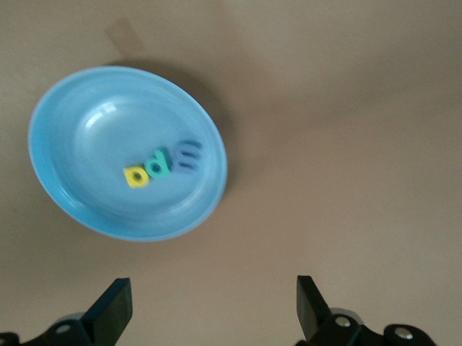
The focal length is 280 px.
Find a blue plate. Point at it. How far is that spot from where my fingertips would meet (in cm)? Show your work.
Where the fingertips would meet: pixel (215, 281), depth ≈ 16.4 cm
Blue plate: pixel (72, 122), depth ≈ 28.2 cm
Forward = object depth - fingertip depth = 28.2 - 16.4 = 11.8 cm
Right of the fingertips ≈ -15.3 cm
Down from the fingertips ≈ -11.7 cm
Distance = √(forward² + right² + down²) = √(11.8² + (-15.3)² + (-11.7)²) = 22.6 cm
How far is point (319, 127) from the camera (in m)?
0.303
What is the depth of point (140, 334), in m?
0.460
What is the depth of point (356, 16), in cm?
25.4
